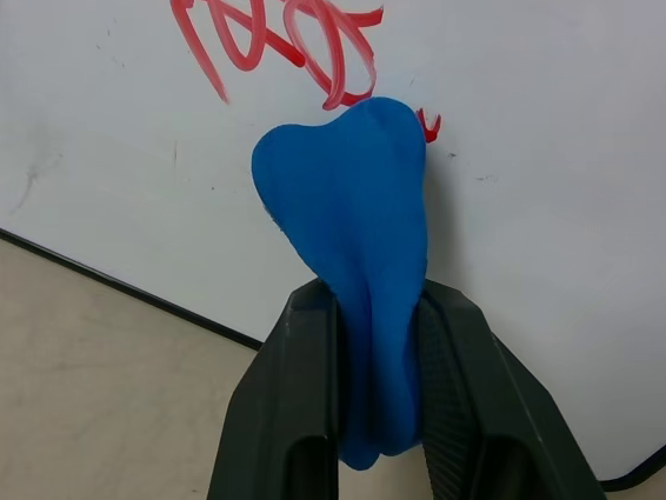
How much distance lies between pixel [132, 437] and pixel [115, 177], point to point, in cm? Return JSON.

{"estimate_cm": 8.2}

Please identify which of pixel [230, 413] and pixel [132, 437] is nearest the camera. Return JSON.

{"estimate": "pixel [230, 413]"}

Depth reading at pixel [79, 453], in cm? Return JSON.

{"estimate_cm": 14.1}

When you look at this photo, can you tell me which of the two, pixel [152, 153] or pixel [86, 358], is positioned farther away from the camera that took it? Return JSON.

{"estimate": "pixel [86, 358]"}

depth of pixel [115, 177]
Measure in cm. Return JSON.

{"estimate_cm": 13.4}

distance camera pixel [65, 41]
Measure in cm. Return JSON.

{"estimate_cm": 11.6}

